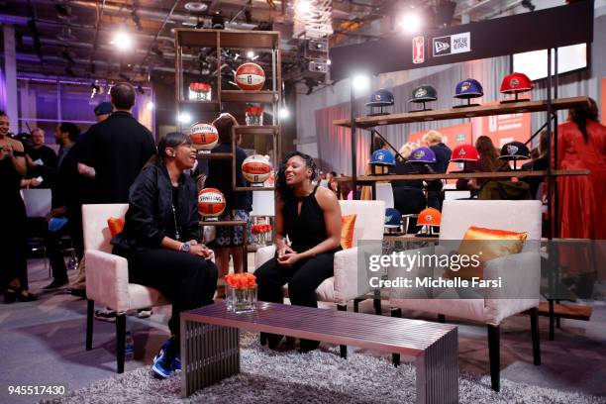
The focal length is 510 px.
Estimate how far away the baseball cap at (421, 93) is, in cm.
396.1
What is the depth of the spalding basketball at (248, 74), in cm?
377.7
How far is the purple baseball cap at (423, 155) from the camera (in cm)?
392.6
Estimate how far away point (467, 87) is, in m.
3.730
